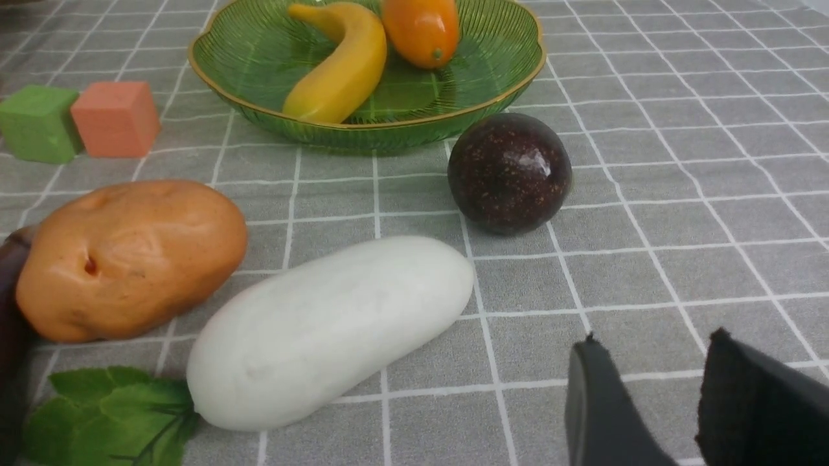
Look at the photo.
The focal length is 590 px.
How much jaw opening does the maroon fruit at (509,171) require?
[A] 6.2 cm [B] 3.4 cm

[A] 6.2 cm

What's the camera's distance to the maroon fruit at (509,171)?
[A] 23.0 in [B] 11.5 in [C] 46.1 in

[B] 11.5 in

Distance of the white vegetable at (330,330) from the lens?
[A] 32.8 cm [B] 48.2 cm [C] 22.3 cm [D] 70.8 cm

[C] 22.3 cm

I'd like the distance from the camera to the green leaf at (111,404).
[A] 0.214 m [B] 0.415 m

[A] 0.214 m

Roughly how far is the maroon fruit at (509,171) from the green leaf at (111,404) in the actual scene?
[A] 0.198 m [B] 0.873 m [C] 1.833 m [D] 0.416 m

[A] 0.198 m

